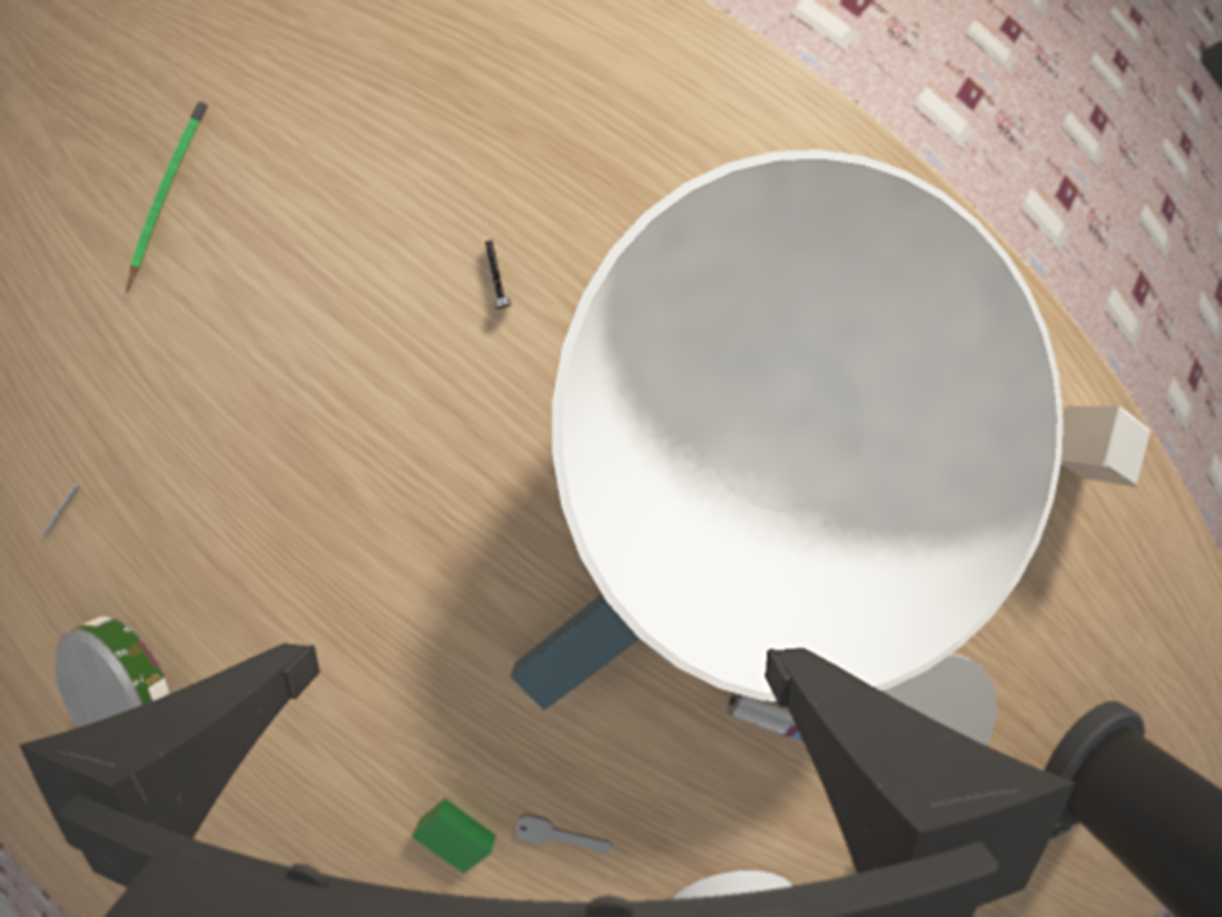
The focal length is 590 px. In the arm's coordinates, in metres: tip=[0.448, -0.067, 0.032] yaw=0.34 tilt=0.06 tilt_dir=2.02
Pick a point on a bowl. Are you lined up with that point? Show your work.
Bowl: at (806, 421)
Where the gripper would land: (569, 542)
Gap right in the image ≈ 0.104 m
Gap up in the image ≈ 0.051 m
Image right, in the arm's axes = (cos(yaw), sin(yaw)) = (cos(0.34), sin(0.34)) = (0.943, 0.333)
Image up, in the arm's axes = (-sin(yaw), cos(yaw)) = (-0.333, 0.943)
Move = gap right × image right + gap up × image up = 0.104 × (0.943, 0.333) + 0.051 × (-0.333, 0.943) = (0.081, 0.083) m
New position = tip + move = (0.448, -0.067) + (0.081, 0.083) = (0.529, 0.016) m
Length of the move = √(0.081² + 0.083²) = 0.116 m
Lined up (within 0.02 m)? 0.116 ≥ 0.02, so no
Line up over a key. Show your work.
Key: at (547, 830)
Where the gripper would land: (569, 542)
Gap right in the image ≈ -0.018 m
Gap up in the image ≈ -0.157 m
Image right, in the arm's axes = (cos(yaw), sin(yaw)) = (cos(0.34), sin(0.34)) = (0.943, 0.333)
Image up, in the arm's axes = (-sin(yaw), cos(yaw)) = (-0.333, 0.943)
Move = gap right × image right + gap up × image up = -0.018 × (0.943, 0.333) + (-0.157) × (-0.333, 0.943) = (0.035, -0.154) m
New position = tip + move = (0.448, -0.067) + (0.035, -0.154) = (0.483, -0.221) m
Length of the move = √(0.035² + (-0.154)²) = 0.158 m
Lined up already (within 0.02 m)? 0.158 ≥ 0.02, so no
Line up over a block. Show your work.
Block: at (573, 652)
Where the gripper would land: (569, 542)
Gap right in the image ≈ 0.001 m
Gap up in the image ≈ -0.045 m
Image right, in the arm's axes = (cos(yaw), sin(yaw)) = (cos(0.34), sin(0.34)) = (0.943, 0.333)
Image up, in the arm's axes = (-sin(yaw), cos(yaw)) = (-0.333, 0.943)
Move = gap right × image right + gap up × image up = 0.001 × (0.943, 0.333) + (-0.045) × (-0.333, 0.943) = (0.016, -0.042) m
New position = tip + move = (0.448, -0.067) + (0.016, -0.042) = (0.464, -0.109) m
Length of the move = √(0.016² + (-0.042)²) = 0.045 m
Lined up already (within 0.02 m)? 0.045 ≥ 0.02, so no
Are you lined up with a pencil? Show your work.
Pencil: at (165, 190)
Where the gripper would land: (569, 542)
Gap right in the image ≈ -0.222 m
Gap up in the image ≈ 0.189 m
Image right, in the arm's axes = (cos(yaw), sin(yaw)) = (cos(0.34), sin(0.34)) = (0.943, 0.333)
Image up, in the arm's axes = (-sin(yaw), cos(yaw)) = (-0.333, 0.943)
Move = gap right × image right + gap up × image up = -0.222 × (0.943, 0.333) + 0.189 × (-0.333, 0.943) = (-0.272, 0.104) m
New position = tip + move = (0.448, -0.067) + (-0.272, 0.104) = (0.176, 0.037) m
Length of the move = √((-0.272)² + 0.104²) = 0.291 m
Lined up (within 0.02 m)? 0.291 ≥ 0.02, so no
